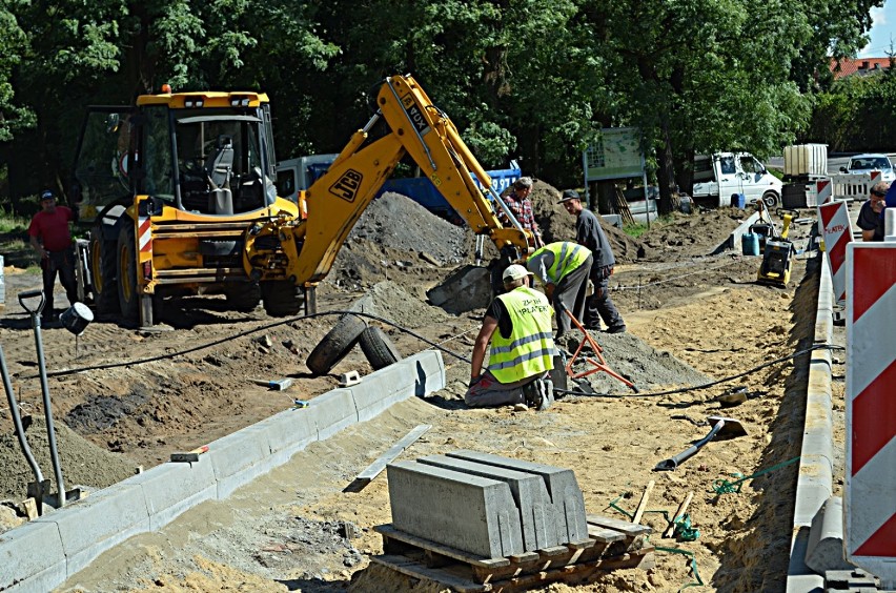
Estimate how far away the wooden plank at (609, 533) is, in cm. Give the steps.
Endpoints: (587, 529), (625, 539)
Real span ~ 19.9 cm
Span in the image = sqrt((625 - 587)**2 + (539 - 529)**2) = 39 px
Focal length ~ 1260 px
Depth = focal length * real span / span in the image = 1260 * 19.9 / 39 = 642.9 cm
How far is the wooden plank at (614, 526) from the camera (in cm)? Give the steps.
Endpoints: (586, 519), (649, 534)
Real span ~ 33.8 cm
Span in the image = sqrt((649 - 586)**2 + (534 - 519)**2) = 65 px
Depth = focal length * real span / span in the image = 1260 * 33.8 / 65 = 655.2 cm
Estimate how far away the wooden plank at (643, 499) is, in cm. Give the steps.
Endpoints: (652, 479), (634, 524)
Real span ~ 30.6 cm
Span in the image = sqrt((652 - 634)**2 + (524 - 479)**2) = 48 px
Depth = focal length * real span / span in the image = 1260 * 30.6 / 48 = 803.2 cm
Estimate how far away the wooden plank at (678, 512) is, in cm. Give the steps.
Endpoints: (692, 491), (665, 538)
Real span ~ 33.6 cm
Span in the image = sqrt((692 - 665)**2 + (538 - 491)**2) = 54 px
Depth = focal length * real span / span in the image = 1260 * 33.6 / 54 = 784.0 cm
